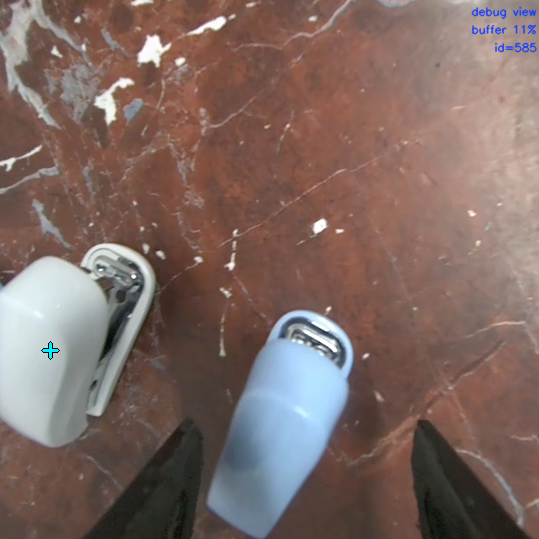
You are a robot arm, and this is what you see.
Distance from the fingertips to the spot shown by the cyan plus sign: 72mm.
